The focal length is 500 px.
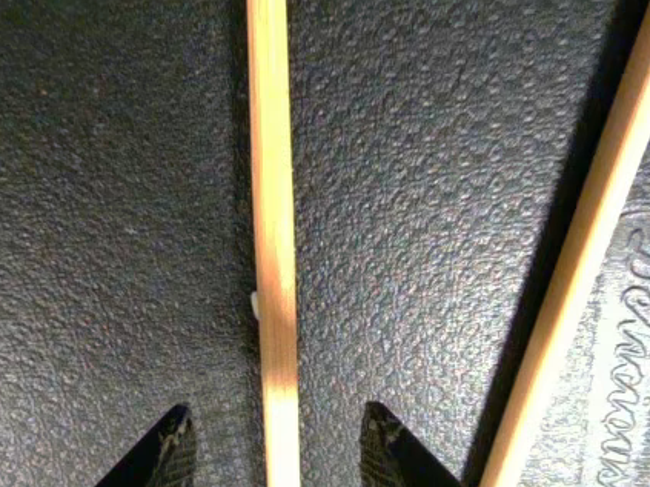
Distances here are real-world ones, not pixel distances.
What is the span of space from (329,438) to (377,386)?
0.017 metres

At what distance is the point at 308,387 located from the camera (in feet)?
0.361

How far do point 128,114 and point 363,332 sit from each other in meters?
0.064

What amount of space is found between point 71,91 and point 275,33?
37 millimetres

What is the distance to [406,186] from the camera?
10.0cm

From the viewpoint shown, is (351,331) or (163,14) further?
(351,331)

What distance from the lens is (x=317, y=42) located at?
8.8cm

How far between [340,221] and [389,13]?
3.8 centimetres

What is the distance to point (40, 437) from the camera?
0.102 metres

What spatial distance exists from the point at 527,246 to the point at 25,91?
10.1cm

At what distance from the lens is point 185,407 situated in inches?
3.47

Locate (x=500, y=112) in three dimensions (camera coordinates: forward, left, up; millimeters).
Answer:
(98, -33, 25)

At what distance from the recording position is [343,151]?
9.5cm

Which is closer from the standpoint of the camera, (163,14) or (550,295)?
(163,14)

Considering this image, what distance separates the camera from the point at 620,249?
113 mm

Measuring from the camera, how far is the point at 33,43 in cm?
8.0

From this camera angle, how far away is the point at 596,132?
0.339 ft

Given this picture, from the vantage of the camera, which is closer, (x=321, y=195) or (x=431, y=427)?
(x=321, y=195)

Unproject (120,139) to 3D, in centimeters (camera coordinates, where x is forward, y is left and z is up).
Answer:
(8.7, 3.7, 1.9)

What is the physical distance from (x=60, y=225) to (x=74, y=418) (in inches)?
1.70

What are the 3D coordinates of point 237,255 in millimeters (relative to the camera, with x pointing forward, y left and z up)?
(98, 17, -2)
